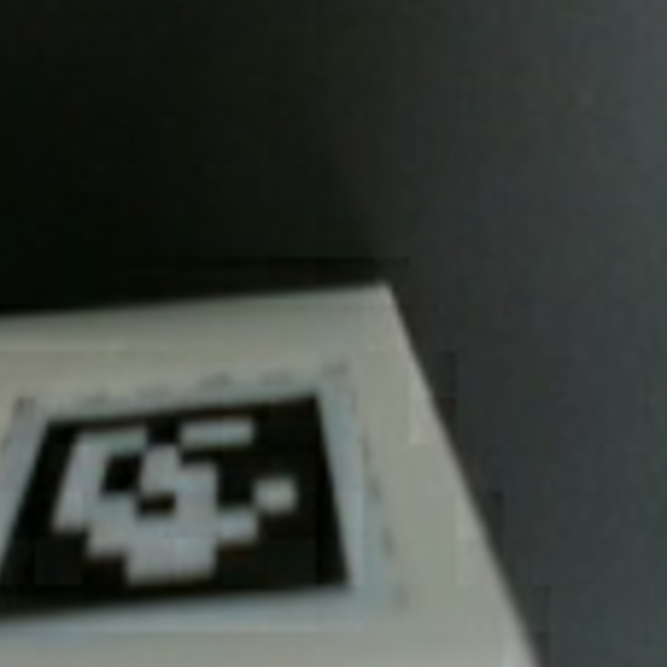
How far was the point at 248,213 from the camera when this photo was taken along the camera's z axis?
8.3cm

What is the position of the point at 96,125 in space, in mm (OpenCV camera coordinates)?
(-21, -10, 80)

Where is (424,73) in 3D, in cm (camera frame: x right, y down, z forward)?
(0.8, -1.3, 8.3)

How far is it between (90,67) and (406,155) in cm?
2.8

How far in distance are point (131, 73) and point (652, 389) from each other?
5.1cm

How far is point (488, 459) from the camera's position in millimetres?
89

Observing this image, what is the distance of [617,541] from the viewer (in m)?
0.092

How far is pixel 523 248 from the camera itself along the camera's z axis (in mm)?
86

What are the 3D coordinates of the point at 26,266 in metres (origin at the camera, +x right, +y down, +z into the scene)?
(-0.028, -0.003, 0.082)

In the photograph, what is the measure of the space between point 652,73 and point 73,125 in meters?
0.051

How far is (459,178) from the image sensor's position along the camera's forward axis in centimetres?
8.5

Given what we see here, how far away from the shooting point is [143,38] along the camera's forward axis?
0.080 m

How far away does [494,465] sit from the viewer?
3.50 inches

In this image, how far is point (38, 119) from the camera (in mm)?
80

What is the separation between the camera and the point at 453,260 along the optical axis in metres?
0.086

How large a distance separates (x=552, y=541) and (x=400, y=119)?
0.091ft
